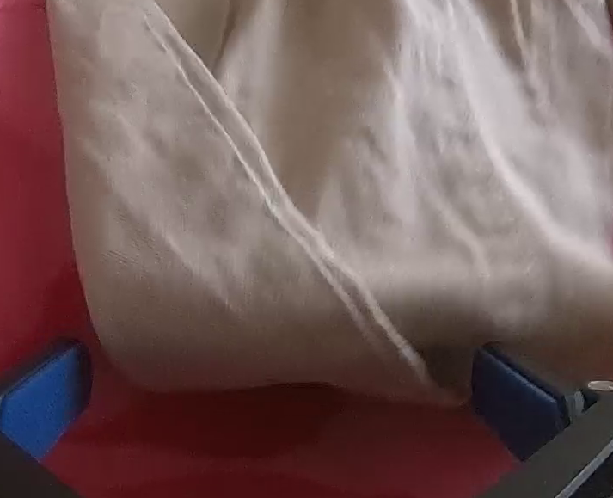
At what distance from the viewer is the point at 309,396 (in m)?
0.162

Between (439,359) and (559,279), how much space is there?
0.128 ft

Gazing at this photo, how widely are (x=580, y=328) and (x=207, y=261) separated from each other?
97mm

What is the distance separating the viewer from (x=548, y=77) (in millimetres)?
220

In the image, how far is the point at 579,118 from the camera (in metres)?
0.217

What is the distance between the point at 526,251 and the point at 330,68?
8.0 centimetres

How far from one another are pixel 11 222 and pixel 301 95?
0.298 feet

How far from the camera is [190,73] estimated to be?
16.6 centimetres

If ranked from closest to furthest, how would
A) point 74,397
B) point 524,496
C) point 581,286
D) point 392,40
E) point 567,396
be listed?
point 524,496, point 567,396, point 74,397, point 581,286, point 392,40

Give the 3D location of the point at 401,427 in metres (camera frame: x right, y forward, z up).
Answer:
(0.024, 0.158, -0.045)

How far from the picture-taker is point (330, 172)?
6.45 inches

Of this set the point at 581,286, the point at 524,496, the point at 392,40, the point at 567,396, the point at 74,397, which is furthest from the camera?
the point at 392,40

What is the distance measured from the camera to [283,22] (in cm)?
20.1

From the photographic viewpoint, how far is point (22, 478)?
0.073 meters

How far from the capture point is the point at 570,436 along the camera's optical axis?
0.089m

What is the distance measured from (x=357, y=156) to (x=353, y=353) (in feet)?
0.180

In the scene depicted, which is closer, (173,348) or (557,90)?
(173,348)

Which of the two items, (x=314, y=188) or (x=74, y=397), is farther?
(x=314, y=188)

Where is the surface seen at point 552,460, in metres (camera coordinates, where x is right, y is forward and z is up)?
(0.035, 0.083, -0.030)

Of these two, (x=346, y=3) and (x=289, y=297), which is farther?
(x=346, y=3)

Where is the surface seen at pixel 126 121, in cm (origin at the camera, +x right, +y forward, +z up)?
(-4.5, 15.7, 3.2)

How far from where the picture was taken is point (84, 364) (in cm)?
13.6

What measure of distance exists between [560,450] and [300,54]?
14.8cm
